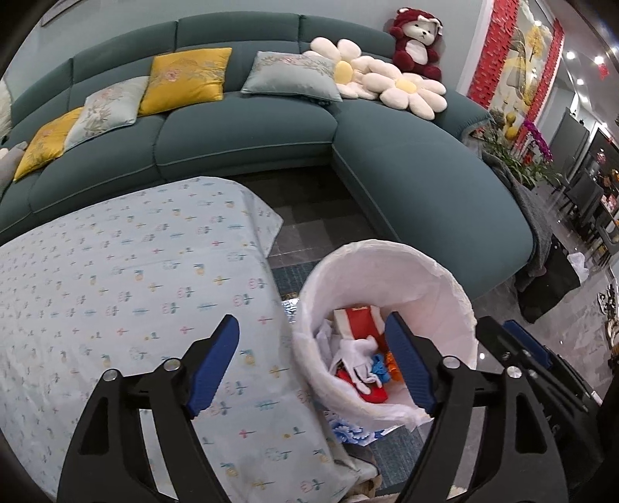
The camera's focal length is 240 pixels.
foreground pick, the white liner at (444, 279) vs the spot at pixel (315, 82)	the white liner at (444, 279)
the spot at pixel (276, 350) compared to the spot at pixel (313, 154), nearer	the spot at pixel (276, 350)
